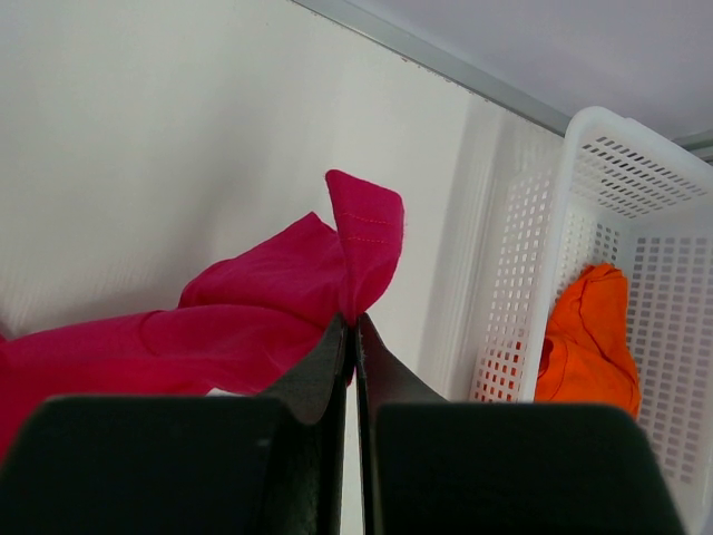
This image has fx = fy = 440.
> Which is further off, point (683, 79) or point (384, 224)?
point (683, 79)
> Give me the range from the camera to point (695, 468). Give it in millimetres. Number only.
419
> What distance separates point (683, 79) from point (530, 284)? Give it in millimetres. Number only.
254
